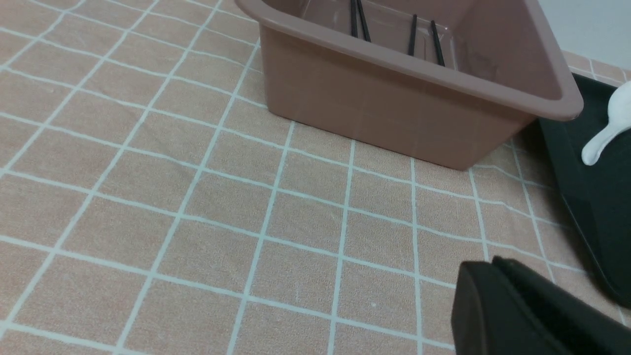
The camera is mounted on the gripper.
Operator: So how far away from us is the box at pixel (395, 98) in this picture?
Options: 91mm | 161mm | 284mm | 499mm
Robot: 284mm
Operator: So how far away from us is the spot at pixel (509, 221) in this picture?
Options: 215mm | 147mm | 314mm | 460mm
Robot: 314mm
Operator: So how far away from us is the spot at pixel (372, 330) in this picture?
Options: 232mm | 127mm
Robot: 232mm
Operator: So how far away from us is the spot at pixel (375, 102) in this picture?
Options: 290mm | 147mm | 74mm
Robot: 290mm
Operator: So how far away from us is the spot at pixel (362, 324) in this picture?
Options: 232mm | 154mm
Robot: 232mm
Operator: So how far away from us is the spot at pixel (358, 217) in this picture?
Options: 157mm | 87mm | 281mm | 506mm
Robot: 281mm
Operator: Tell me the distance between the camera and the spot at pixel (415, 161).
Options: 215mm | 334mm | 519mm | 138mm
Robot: 334mm
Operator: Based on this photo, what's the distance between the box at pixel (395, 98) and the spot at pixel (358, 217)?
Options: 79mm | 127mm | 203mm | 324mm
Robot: 79mm
